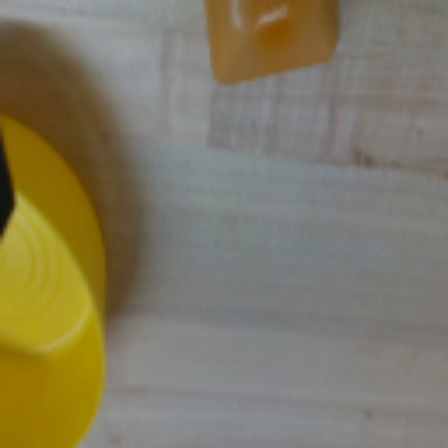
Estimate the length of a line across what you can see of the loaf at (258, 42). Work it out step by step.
True size: about 4.2 cm
Edge pixels: (211, 42), (334, 42)
Apparent size = 334 - 211 = 123 px
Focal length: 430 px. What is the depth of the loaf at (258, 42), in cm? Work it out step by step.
Depth = focal length * true size / apparent size = 430 * 4.2 / 123 = 14.7 cm
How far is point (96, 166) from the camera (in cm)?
18.3
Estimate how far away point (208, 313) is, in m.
0.21
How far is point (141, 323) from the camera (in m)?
0.21
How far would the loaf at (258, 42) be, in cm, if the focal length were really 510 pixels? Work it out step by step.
Depth = focal length * true size / apparent size = 510 * 4.2 / 123 = 17.4 cm
